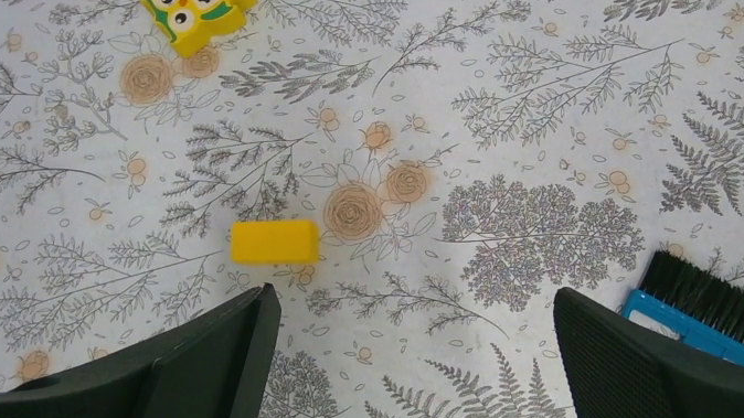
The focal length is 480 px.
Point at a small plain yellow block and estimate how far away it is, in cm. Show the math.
Position in the image: (273, 243)
Opposite edges: (275, 221), (275, 264)
Apparent size = 264 − 221 = 43 px
Physical size ≈ 2.7 cm
Depth = focal length × physical size ÷ apparent size = 480 × 2.7 ÷ 43 = 30.1 cm
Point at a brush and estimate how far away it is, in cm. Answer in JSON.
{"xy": [718, 311], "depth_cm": 29.7}
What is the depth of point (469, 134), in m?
0.326
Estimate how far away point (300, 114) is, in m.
0.332
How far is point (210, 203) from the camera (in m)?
0.324
